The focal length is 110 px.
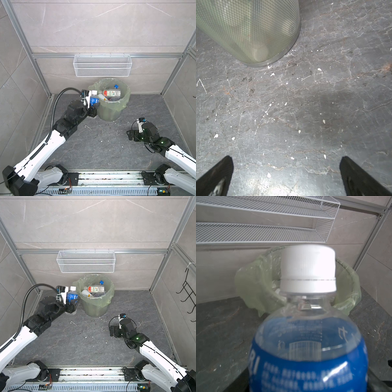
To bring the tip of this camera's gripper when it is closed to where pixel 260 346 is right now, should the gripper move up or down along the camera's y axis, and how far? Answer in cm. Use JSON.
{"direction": "up", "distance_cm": 2.0}

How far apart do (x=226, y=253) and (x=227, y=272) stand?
0.081 metres

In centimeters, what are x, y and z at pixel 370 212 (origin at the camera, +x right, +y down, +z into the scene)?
(41.6, -41.3, 53.1)

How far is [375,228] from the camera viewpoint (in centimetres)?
59.0

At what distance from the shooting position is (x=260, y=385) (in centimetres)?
5.5

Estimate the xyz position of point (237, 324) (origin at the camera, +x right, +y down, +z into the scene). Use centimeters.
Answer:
(-22.1, 11.1, 47.8)

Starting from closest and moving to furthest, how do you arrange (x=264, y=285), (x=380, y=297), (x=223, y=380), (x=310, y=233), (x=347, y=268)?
(x=264, y=285), (x=347, y=268), (x=223, y=380), (x=310, y=233), (x=380, y=297)

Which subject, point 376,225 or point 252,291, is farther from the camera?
point 376,225

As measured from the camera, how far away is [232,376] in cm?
36.9

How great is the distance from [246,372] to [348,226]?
27.00 inches

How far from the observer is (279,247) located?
34.7cm

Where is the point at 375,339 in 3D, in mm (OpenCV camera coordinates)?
(384, 198, 481)

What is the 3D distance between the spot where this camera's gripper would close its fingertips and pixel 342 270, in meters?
0.301

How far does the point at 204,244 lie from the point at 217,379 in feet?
1.306

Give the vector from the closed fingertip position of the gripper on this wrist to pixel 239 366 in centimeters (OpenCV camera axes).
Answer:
(-18.1, 16.8, 29.0)

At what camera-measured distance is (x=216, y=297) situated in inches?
21.58

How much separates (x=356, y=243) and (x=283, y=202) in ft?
1.711

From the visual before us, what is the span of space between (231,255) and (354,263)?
76.1 centimetres

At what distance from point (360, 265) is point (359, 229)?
26.1 cm

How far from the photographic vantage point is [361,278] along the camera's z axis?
30.30 inches

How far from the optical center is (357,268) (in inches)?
30.74

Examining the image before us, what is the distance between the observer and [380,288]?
657 mm

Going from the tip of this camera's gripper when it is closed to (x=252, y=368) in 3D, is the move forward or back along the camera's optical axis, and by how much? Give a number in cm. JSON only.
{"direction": "back", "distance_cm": 3.4}

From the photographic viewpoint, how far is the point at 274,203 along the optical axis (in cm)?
33.2

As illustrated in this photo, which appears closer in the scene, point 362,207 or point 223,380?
point 223,380

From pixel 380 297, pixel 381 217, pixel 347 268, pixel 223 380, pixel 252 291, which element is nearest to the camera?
pixel 252 291

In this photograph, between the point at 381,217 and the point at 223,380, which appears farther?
the point at 381,217
